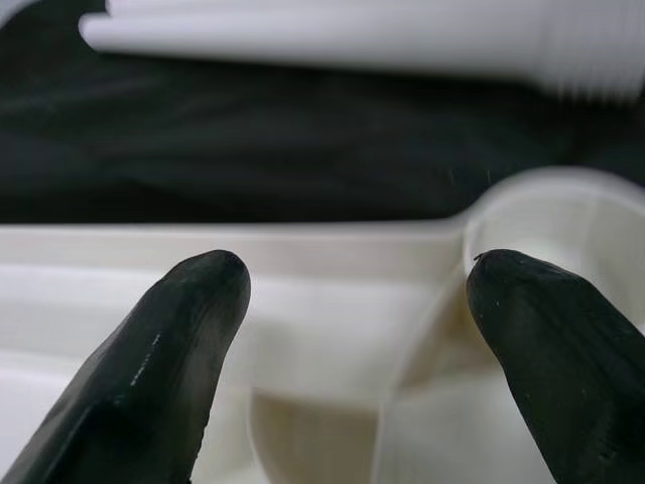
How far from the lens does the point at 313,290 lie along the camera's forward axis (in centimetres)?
16.3

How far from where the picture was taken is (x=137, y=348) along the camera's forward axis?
0.060 metres

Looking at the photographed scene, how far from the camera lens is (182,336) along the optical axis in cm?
6.5

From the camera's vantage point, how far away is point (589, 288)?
0.235 ft

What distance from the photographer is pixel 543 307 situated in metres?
0.071

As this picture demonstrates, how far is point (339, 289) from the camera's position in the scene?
0.524ft

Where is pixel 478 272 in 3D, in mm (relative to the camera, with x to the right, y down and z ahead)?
(36, 7, 97)

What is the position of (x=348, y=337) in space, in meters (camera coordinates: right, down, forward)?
(0.008, 0.034, 0.147)

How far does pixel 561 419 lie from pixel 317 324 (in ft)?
0.318

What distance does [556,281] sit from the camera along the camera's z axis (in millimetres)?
74

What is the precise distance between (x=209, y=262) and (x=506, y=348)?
65mm

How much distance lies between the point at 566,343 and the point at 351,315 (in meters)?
0.093

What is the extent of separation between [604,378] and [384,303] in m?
0.093

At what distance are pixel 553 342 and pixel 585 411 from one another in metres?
0.011

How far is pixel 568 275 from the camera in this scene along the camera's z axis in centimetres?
7.6

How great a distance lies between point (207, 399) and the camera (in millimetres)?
76

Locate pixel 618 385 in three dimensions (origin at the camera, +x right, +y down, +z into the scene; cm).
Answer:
(4.0, 2.0, 5.6)

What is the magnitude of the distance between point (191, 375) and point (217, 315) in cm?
1.4
